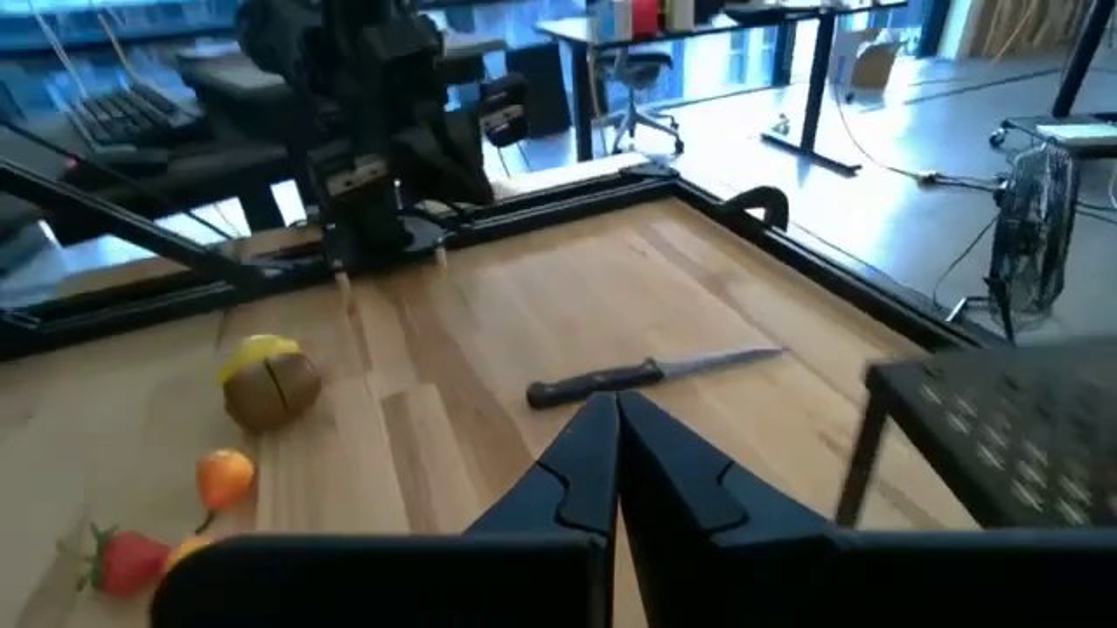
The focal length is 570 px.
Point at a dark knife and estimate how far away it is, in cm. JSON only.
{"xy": [634, 375], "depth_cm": 43.5}
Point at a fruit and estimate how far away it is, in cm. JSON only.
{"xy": [269, 374], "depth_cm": 41.3}
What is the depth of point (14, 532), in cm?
35.9
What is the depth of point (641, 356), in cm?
46.7
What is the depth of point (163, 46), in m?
2.936
